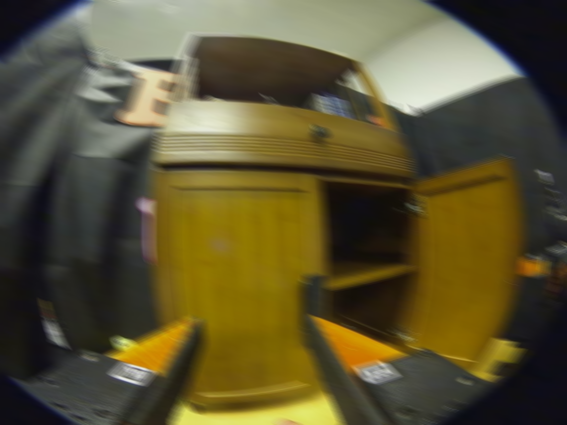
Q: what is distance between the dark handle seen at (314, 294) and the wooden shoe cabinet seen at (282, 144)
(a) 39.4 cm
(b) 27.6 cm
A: (b) 27.6 cm
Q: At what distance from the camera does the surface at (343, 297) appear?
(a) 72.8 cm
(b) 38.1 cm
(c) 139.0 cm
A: (a) 72.8 cm
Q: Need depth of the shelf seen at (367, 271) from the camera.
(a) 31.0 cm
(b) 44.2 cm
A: (b) 44.2 cm
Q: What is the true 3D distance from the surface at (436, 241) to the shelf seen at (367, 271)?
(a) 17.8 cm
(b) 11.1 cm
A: (a) 17.8 cm
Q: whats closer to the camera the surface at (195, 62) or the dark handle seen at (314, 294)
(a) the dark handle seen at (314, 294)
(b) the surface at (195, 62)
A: (a) the dark handle seen at (314, 294)
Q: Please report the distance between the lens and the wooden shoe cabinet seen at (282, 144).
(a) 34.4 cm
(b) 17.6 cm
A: (a) 34.4 cm
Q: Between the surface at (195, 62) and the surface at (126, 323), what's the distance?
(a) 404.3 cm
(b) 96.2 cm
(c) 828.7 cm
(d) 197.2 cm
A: (b) 96.2 cm
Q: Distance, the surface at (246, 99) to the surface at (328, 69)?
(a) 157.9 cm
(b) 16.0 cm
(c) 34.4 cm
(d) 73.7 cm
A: (c) 34.4 cm
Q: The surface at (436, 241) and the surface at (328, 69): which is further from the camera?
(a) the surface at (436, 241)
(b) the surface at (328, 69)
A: (b) the surface at (328, 69)
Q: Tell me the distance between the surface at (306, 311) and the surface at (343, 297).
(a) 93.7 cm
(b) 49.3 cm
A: (b) 49.3 cm
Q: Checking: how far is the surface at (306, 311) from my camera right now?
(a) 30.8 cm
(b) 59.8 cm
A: (a) 30.8 cm
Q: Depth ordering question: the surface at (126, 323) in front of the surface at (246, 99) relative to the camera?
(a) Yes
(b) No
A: (a) Yes
